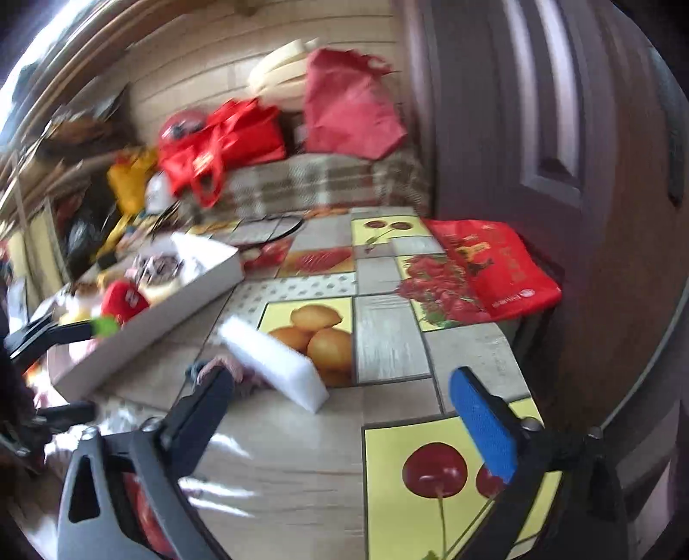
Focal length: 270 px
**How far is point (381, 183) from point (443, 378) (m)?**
about 0.524 m

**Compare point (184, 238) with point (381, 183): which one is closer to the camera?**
point (184, 238)

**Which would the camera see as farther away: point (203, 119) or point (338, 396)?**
point (203, 119)

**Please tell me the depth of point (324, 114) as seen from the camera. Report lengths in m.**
about 0.547 m

